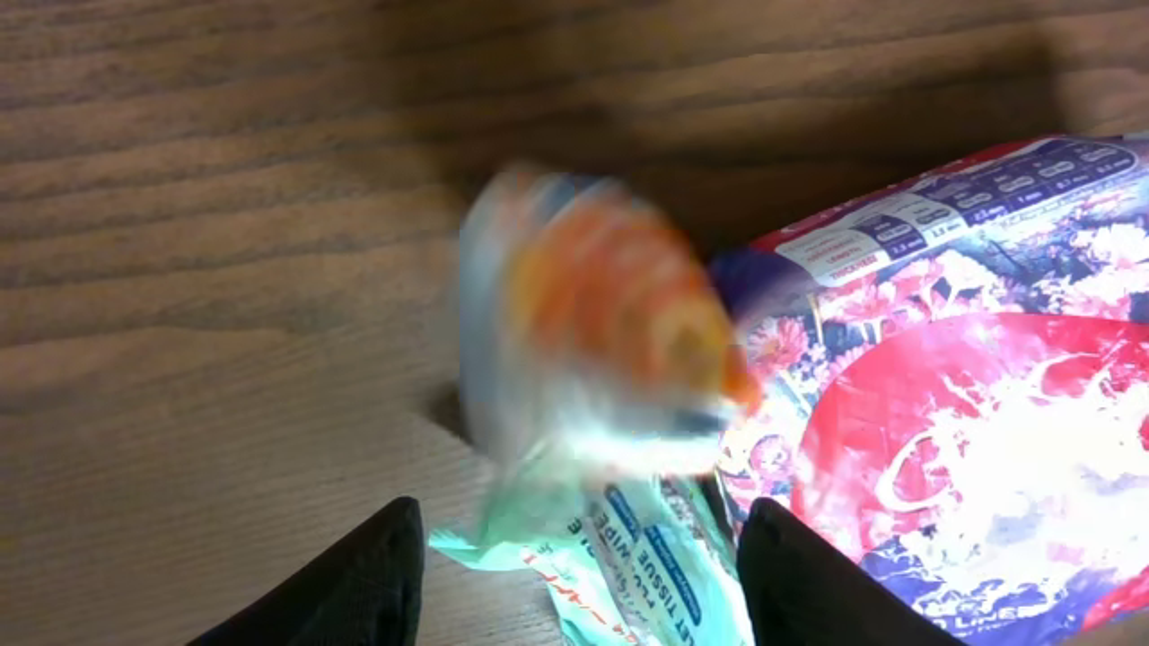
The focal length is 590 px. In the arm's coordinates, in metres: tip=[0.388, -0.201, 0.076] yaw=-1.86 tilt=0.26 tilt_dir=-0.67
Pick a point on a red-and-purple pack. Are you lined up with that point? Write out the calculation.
Red-and-purple pack: at (970, 395)
Where the gripper would land: (552, 406)
Gap right in the image: about 0.089 m
Gap up in the image: about 0.012 m
Image right, in the arm's axes = (cos(yaw), sin(yaw)) = (cos(-1.86), sin(-1.86)) = (-0.285, -0.958)
Image up, in the arm's axes = (-sin(yaw), cos(yaw)) = (0.958, -0.285)
Move = gap right * image right + gap up * image up = 0.089 * (-0.285, -0.958) + 0.012 * (0.958, -0.285) = (-0.014, -0.089) m
New position = tip + move = (0.388, -0.201) + (-0.014, -0.089) = (0.374, -0.290) m
Length of the move = sqrt((-0.014)^2 + (-0.089)^2) = 0.090 m
Lined up (within 0.02 m)? 0.090 >= 0.02, so no
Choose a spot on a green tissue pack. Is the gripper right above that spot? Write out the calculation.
Green tissue pack: at (629, 566)
Where the gripper would land: (552, 406)
Gap right in the image: about 0.018 m
Gap up in the image: about -0.034 m
Image right, in the arm's axes = (cos(yaw), sin(yaw)) = (cos(-1.86), sin(-1.86)) = (-0.285, -0.958)
Image up, in the arm's axes = (-sin(yaw), cos(yaw)) = (0.958, -0.285)
Move = gap right * image right + gap up * image up = 0.018 * (-0.285, -0.958) + (-0.034) * (0.958, -0.285) = (-0.038, -0.008) m
New position = tip + move = (0.388, -0.201) + (-0.038, -0.008) = (0.350, -0.209) m
Length of the move = sqrt((-0.038)^2 + (-0.008)^2) = 0.039 m
Lined up (within 0.02 m)? 0.039 >= 0.02, so no
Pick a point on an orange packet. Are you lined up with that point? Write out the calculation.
Orange packet: at (602, 314)
Where the gripper would land: (552, 406)
Gap right in the image: about 0.013 m
Gap up in the image: about 0.024 m
Image right, in the arm's axes = (cos(yaw), sin(yaw)) = (cos(-1.86), sin(-1.86)) = (-0.285, -0.958)
Image up, in the arm's axes = (-sin(yaw), cos(yaw)) = (0.958, -0.285)
Move = gap right * image right + gap up * image up = 0.013 * (-0.285, -0.958) + 0.024 * (0.958, -0.285) = (0.019, -0.019) m
New position = tip + move = (0.388, -0.201) + (0.019, -0.019) = (0.407, -0.220) m
Length of the move = sqrt(0.019^2 + (-0.019)^2) = 0.027 m
Lined up (within 0.02 m)? 0.027 >= 0.02, so no
